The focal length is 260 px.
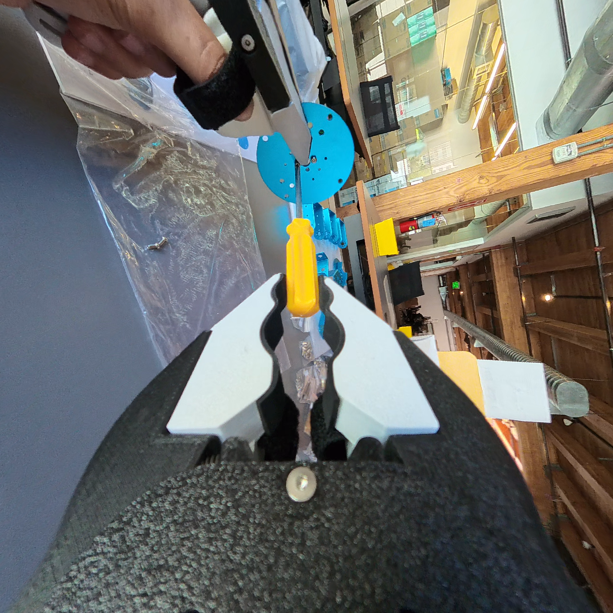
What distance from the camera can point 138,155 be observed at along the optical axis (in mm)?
193

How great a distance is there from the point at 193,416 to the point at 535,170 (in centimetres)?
295.8

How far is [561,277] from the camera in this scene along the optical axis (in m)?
4.868

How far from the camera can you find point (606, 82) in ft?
6.938

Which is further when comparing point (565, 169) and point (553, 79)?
point (553, 79)

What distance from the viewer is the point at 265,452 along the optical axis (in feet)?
0.902

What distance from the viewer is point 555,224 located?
4663 mm

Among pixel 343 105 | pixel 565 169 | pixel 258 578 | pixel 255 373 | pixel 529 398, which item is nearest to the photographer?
pixel 258 578

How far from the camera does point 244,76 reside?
13.4 centimetres

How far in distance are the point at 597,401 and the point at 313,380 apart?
6235 millimetres

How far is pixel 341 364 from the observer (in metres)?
0.081

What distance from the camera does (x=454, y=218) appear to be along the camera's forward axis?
3.605m

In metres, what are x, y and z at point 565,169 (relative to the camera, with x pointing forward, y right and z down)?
(1.994, 2.007, -1.063)

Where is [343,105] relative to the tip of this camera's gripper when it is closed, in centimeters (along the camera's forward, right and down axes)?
(138.7, 22.2, -119.0)

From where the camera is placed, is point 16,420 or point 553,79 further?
point 553,79

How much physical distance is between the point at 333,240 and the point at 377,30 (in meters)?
5.358

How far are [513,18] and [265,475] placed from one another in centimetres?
548.2

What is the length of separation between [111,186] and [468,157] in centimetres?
467.8

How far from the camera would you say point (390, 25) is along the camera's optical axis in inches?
152.14

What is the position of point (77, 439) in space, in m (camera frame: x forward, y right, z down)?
(0.136, -0.121, 0.070)

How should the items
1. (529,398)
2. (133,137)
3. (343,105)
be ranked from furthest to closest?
1. (343,105)
2. (529,398)
3. (133,137)

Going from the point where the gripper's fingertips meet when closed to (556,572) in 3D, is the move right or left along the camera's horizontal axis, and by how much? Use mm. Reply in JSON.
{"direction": "right", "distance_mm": 42}

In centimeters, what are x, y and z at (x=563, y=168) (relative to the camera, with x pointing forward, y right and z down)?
(199.9, 199.7, -107.1)

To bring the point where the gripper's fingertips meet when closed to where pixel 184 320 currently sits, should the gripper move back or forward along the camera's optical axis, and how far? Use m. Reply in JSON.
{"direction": "forward", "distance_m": 0.057}

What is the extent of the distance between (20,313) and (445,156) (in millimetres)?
4724

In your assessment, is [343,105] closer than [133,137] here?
No

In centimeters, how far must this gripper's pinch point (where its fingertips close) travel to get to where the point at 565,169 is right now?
292.1
